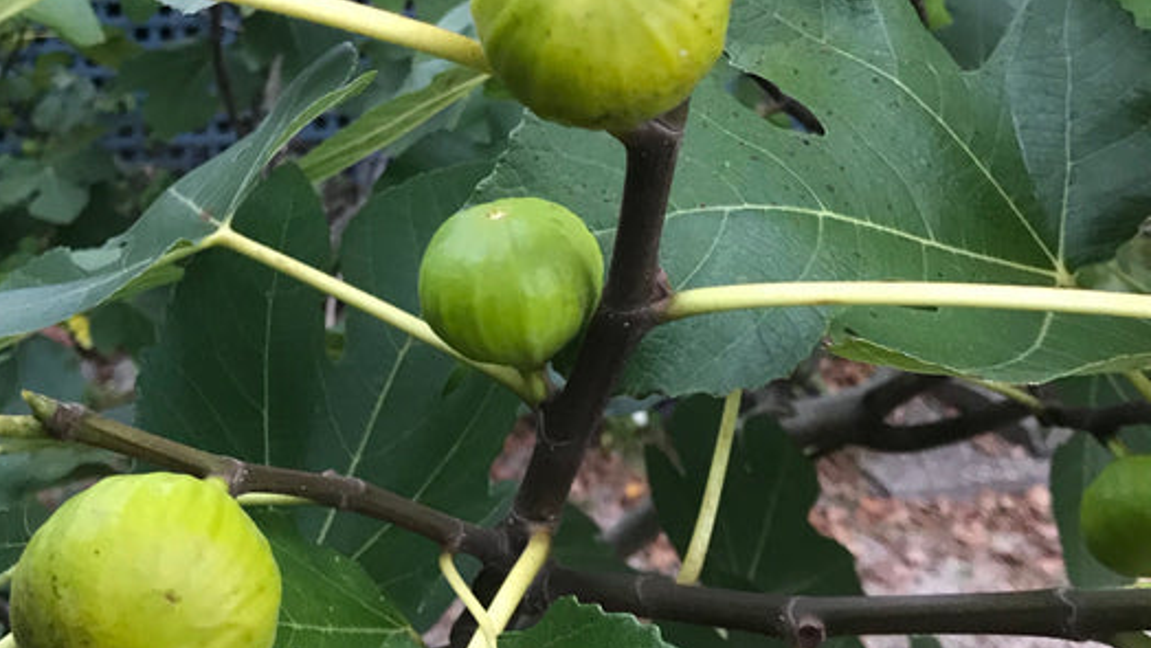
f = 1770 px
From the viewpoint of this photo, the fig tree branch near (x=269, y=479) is 298 millimeters away.
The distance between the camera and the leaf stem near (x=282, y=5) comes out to 248 millimeters.
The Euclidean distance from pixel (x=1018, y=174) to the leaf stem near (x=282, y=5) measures 165 millimeters.
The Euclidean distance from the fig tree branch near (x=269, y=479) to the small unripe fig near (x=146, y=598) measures 46 millimeters.
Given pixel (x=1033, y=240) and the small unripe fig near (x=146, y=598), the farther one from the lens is pixel (x=1033, y=240).
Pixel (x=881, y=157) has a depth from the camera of 329 millimeters.
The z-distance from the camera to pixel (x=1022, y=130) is 352 millimeters.
